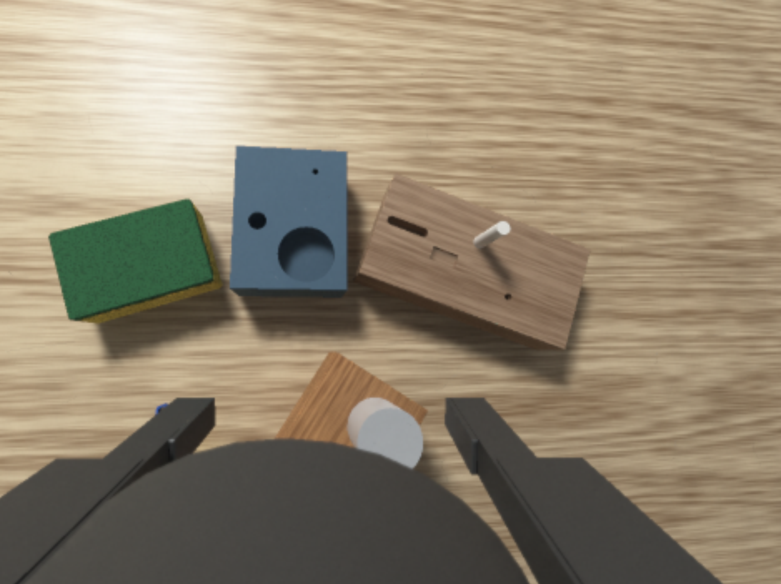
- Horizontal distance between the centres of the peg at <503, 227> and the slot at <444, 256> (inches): 1.1
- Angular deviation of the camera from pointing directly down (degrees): 14
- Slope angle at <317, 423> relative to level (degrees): 0
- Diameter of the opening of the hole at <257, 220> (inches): 0.5
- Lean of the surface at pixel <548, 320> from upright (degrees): 90
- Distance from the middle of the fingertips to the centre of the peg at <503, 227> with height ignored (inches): 6.0
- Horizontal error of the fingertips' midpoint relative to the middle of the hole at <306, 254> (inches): 3.4
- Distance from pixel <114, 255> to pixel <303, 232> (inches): 4.9
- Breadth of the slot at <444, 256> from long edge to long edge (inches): 0.4
